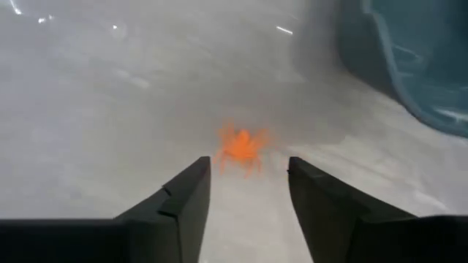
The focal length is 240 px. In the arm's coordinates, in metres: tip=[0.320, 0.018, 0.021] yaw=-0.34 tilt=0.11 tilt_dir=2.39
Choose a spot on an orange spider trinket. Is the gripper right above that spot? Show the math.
Orange spider trinket: at (240, 147)
Spot straight below the gripper: (256, 147)
Error right in the picture ≈ -0.009 m
Error up in the picture ≈ 0.000 m
Picture right, in the arm's axes = (cos(yaw), sin(yaw)) = (cos(-0.34), sin(-0.34)) = (0.943, -0.333)
Picture up, in the arm's axes = (-sin(yaw), cos(yaw)) = (0.333, 0.943)
Move = error right · picture right + error up · picture up = -0.009 · (0.943, -0.333) + 0.000 · (0.333, 0.943) = (-0.008, 0.003) m
New position = tip + move = (0.320, 0.018) + (-0.008, 0.003) = (0.312, 0.021) m
Length of the move = √((-0.008)² + 0.003²) = 0.009 m
Lined up (within 0.02 m)? 0.009 < 0.02, so yes
